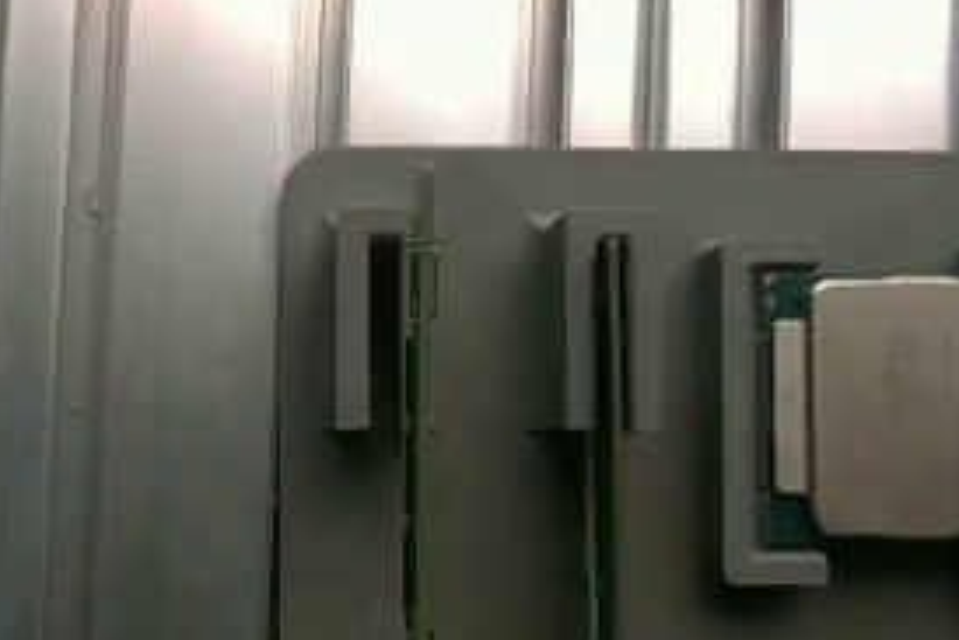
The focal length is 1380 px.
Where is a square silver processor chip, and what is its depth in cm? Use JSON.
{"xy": [922, 358], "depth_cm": 22.8}
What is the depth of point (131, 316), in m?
0.245
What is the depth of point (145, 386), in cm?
24.4
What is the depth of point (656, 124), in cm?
25.0
